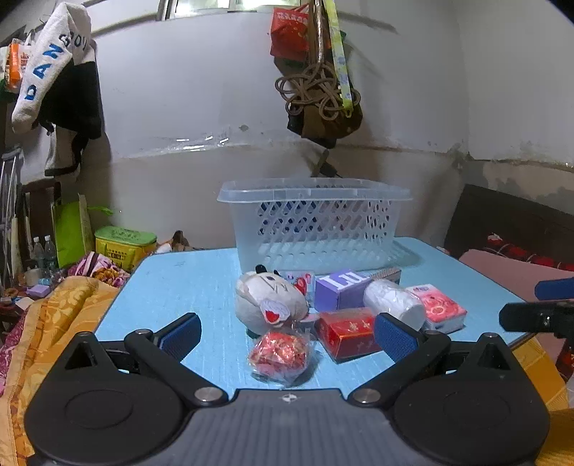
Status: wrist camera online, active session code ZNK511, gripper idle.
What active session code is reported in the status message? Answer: The code is ZNK511.
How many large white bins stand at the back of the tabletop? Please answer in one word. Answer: One
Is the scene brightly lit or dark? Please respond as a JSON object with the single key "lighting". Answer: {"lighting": "brightly lit"}
Say the depth of the spot seen at (269, 301). Answer: 8.9 inches
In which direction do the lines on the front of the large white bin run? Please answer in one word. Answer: Vertically
